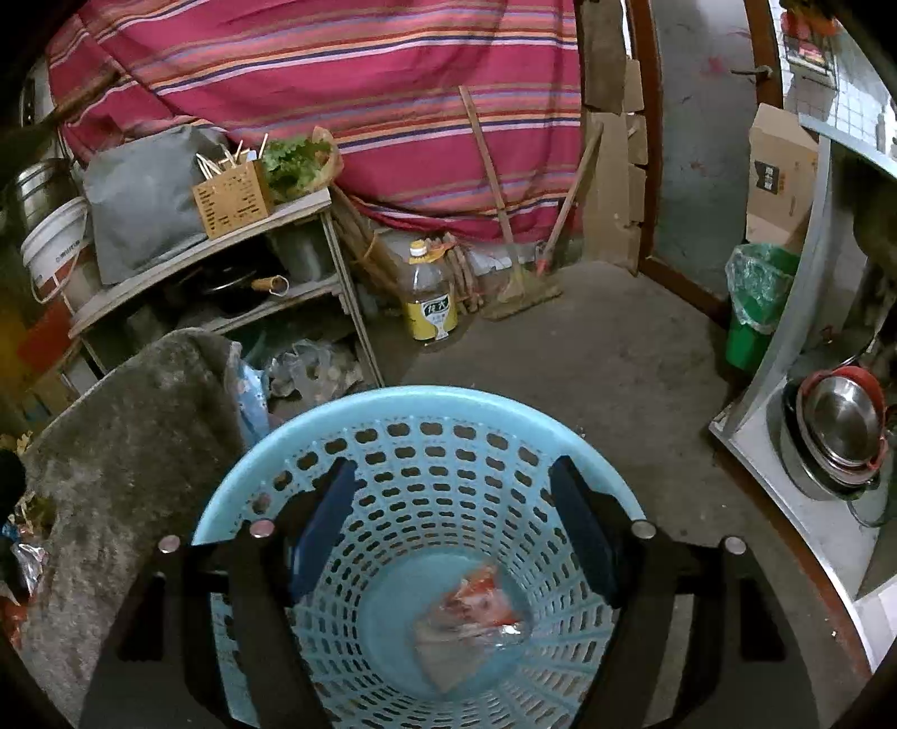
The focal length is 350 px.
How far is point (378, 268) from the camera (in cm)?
100.5
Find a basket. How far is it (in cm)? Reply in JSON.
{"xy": [453, 466], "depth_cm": 25.5}
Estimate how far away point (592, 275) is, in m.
1.342
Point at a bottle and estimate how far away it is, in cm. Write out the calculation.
Pixel: (431, 312)
Opposite edges: (421, 240), (435, 340)
Apparent size = √((435 - 421)² + (340 - 240)²) = 101 px
True size ≈ 30.2 cm
Depth = focal length × true size / apparent size = 350 × 30.2 / 101 = 104.7 cm
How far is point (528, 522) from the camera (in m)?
0.241
